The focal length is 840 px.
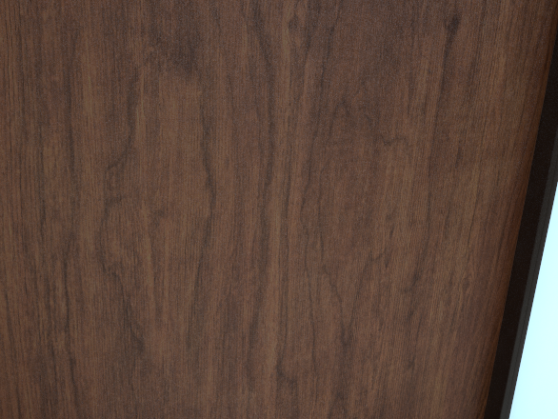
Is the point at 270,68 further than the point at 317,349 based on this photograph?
No

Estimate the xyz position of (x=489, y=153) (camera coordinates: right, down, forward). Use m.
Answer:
(0.41, -0.11, 1.63)

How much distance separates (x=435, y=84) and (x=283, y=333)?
513 mm

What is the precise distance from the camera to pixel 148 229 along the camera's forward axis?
1245 mm

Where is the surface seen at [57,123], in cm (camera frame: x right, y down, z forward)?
(-28, -11, 111)

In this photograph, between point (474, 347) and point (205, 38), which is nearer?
point (205, 38)

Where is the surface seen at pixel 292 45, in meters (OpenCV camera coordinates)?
(0.02, -0.25, 1.28)

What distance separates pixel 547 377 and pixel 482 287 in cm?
25

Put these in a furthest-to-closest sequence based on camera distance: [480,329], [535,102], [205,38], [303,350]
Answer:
[480,329] > [535,102] > [303,350] > [205,38]

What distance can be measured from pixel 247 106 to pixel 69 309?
15.5 inches

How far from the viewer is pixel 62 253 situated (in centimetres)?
118

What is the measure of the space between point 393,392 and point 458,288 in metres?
0.26

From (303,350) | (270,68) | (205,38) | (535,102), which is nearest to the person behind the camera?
(205,38)

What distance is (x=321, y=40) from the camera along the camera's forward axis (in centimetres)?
131

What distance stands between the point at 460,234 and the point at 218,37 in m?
0.71

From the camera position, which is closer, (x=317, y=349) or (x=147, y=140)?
(x=147, y=140)

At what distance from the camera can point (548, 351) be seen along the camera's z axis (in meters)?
1.79

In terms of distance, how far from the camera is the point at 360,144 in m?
1.43

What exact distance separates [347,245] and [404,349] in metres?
0.33

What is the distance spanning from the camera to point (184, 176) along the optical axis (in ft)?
4.10

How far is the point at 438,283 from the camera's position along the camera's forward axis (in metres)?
1.68

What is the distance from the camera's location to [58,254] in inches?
46.3

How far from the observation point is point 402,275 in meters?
1.61
